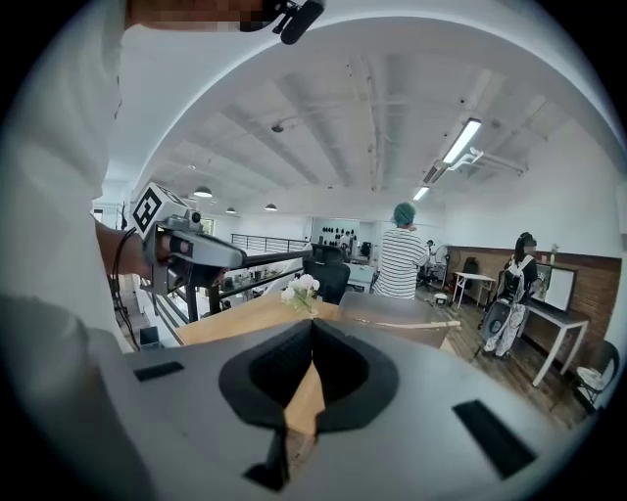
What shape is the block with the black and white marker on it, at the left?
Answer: It looks like a cube with flat, square faces.
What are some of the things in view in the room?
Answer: People, tables, chairs, white flowers, ceiling lights, a railing
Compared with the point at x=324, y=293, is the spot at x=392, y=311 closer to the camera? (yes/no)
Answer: Yes
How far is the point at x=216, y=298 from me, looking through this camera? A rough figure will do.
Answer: Around 3 feet
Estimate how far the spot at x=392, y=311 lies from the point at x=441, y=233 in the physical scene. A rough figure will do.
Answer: Around 19 feet
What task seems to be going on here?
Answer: Someone seems to be moving a hand-held gripper around a room, with nothing clearly held in its jaws yet.
